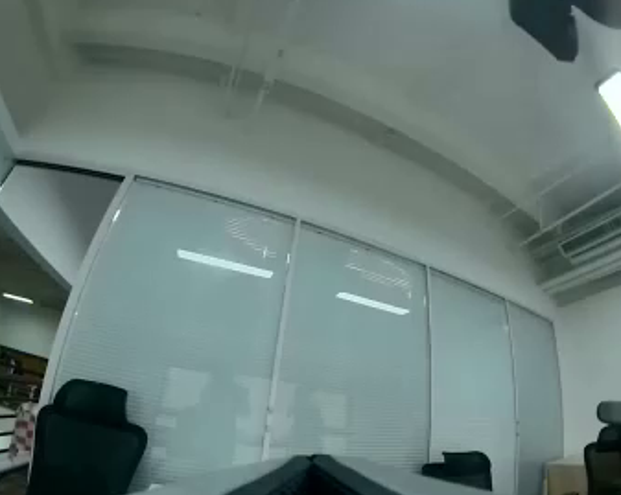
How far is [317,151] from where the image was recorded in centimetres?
235.2

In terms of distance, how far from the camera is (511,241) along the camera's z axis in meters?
3.05

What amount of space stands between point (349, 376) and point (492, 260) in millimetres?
2180

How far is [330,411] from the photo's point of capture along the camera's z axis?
1330 mm

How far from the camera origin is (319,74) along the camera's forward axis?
2.11 m

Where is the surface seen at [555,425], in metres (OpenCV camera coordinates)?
(2.701, 1.737, 1.972)

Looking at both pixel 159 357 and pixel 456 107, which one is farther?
pixel 456 107

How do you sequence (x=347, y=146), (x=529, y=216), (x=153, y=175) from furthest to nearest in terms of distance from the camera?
(x=529, y=216) → (x=347, y=146) → (x=153, y=175)

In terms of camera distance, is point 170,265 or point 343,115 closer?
point 170,265

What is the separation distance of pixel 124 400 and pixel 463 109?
3.02 metres

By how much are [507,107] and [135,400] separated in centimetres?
329.5

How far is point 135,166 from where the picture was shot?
1684mm

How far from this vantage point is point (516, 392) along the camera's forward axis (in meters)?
1.95

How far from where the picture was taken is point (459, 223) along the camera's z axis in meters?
2.70

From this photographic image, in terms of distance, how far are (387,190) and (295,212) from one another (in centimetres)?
97.1

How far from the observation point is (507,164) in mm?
2467

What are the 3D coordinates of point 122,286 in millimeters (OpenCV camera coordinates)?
(-983, 156, 1302)

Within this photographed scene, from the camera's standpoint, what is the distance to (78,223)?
1465mm

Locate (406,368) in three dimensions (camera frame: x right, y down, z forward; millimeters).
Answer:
(638, 774, 1636)

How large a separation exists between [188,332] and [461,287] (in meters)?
2.16

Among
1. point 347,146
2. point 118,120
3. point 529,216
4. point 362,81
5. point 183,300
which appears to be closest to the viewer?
point 183,300

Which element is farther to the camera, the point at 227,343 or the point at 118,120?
the point at 118,120

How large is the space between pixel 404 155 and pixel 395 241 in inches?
45.47
